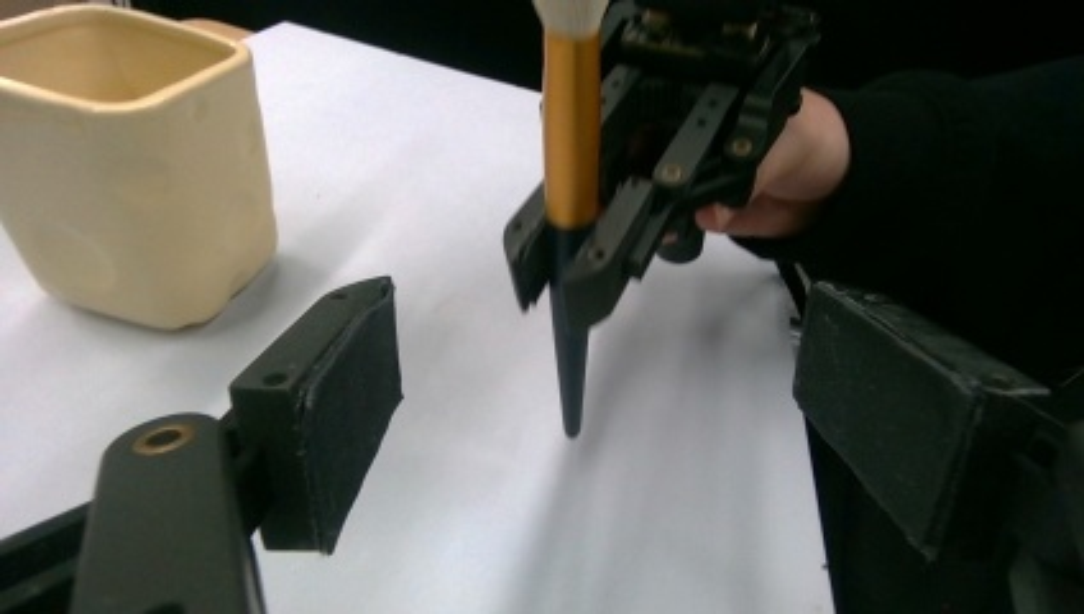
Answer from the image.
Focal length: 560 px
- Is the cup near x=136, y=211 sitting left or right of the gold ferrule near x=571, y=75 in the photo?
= left
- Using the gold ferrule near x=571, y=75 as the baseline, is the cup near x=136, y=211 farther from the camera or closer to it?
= farther
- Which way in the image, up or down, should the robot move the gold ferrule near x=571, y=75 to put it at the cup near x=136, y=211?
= down
